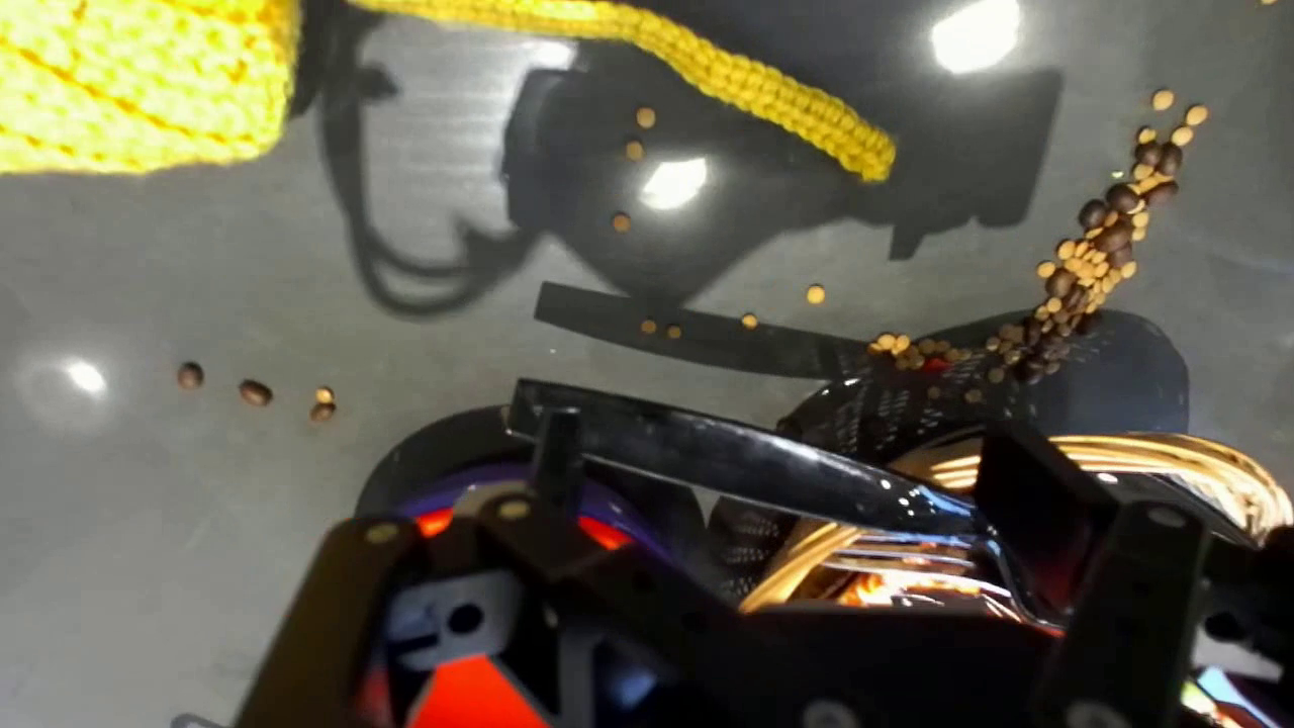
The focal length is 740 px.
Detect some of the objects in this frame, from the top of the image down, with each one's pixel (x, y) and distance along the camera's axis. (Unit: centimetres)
1. yellow crocheted item: [101, 86]; 17.7 cm
2. yellow crocheted item: [819, 117]; 22.1 cm
3. dark brown bean: [1171, 161]; 23.6 cm
4. dark brown bean: [1122, 198]; 23.9 cm
5. dark brown bean: [1094, 212]; 24.1 cm
6. dark brown bean: [1117, 236]; 24.3 cm
7. dark brown bean: [1061, 281]; 25.2 cm
8. dark brown bean: [190, 376]; 26.4 cm
9. dark brown bean: [256, 393]; 26.7 cm

